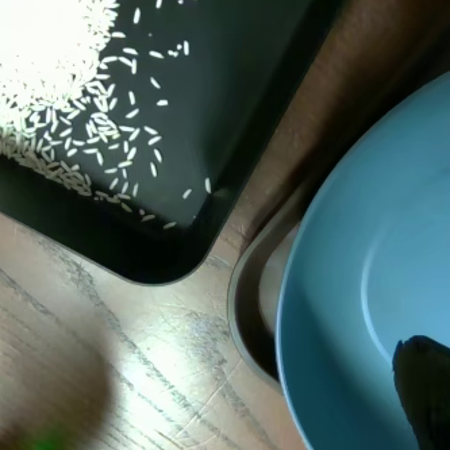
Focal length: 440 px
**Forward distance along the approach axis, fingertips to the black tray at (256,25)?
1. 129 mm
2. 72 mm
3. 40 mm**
1. 129 mm

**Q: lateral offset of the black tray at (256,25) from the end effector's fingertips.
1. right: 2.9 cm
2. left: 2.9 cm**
1. right: 2.9 cm

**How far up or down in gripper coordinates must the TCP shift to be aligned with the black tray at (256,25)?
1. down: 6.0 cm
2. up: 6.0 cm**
2. up: 6.0 cm

